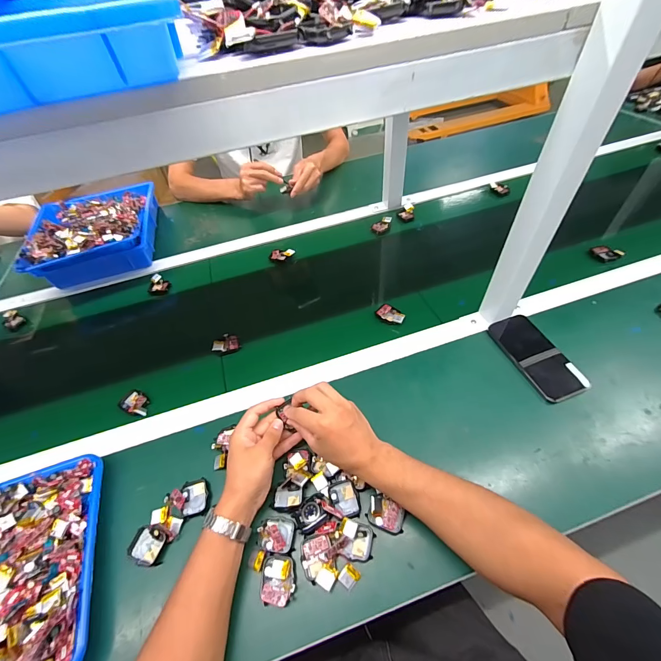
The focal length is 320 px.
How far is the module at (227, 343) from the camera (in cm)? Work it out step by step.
Edge pixels: (211, 347), (240, 347)
Physical size across the line of sight ≈ 5.7 cm
Apparent size = 240 - 211 = 29 px
Distance from the camera = focal length * physical size / apparent size = 320 * 5.7 / 29 = 62.9 cm
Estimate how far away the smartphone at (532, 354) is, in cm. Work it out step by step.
Edge pixels: (501, 320), (572, 396)
Physical size across the line of sight ≈ 17.6 cm
Apparent size = sqrt((572 - 501)^2 + (396 - 320)^2) = 104 px
Distance from the camera = focal length * physical size / apparent size = 320 * 17.6 / 104 = 54.2 cm
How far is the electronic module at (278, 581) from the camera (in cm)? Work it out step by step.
Edge pixels: (277, 555), (278, 607)
Physical size across the line of sight ≈ 6.2 cm
Apparent size = sqrt((278 - 277)^2 + (607 - 555)^2) = 52 px
Distance from the camera = focal length * physical size / apparent size = 320 * 6.2 / 52 = 38.2 cm
